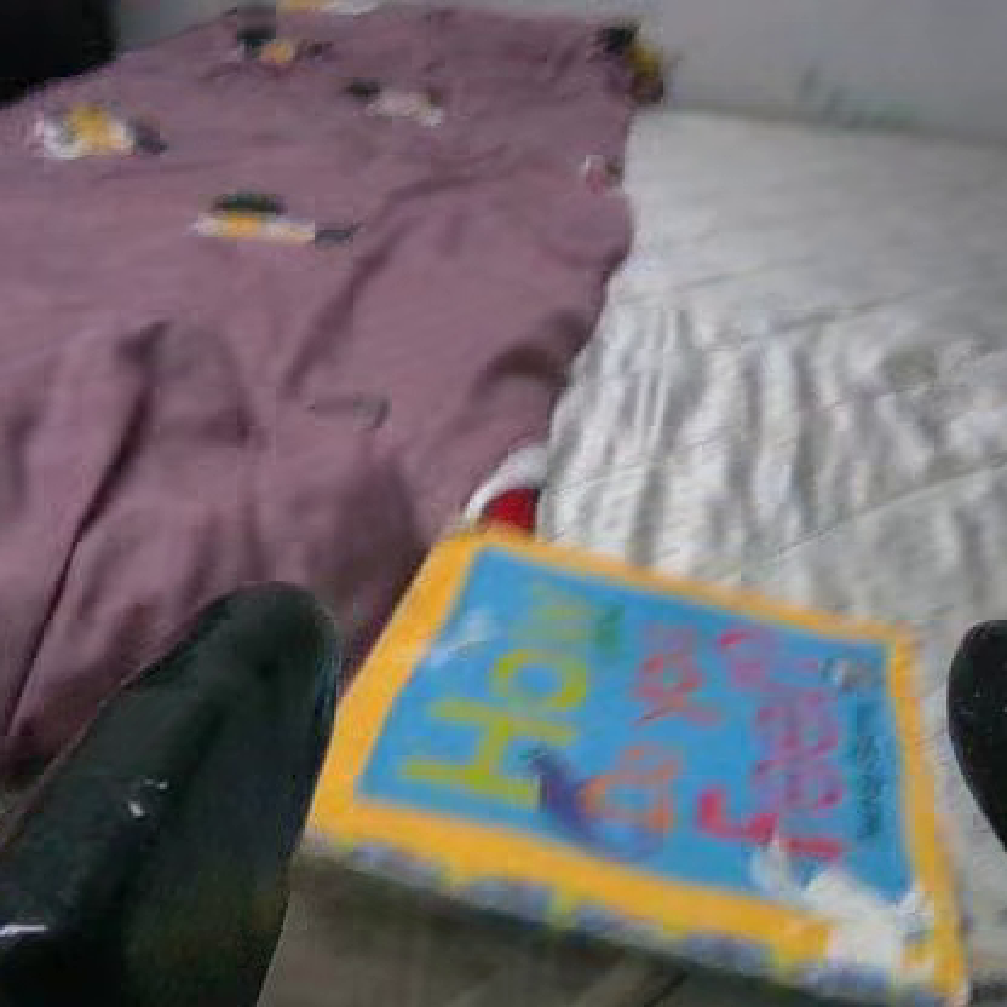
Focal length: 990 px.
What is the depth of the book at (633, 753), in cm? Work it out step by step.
Real size ≈ 18.8 cm
Endpoints: (353, 682), (937, 832)
Size in the image = √((937 − 353)² + (832 − 682)²) = 603 px
Distance = focal length × real size / size in the image = 990 × 18.8 / 603 = 30.9 cm
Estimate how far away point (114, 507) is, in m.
0.309
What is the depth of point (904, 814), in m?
0.308
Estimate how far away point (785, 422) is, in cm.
56.2
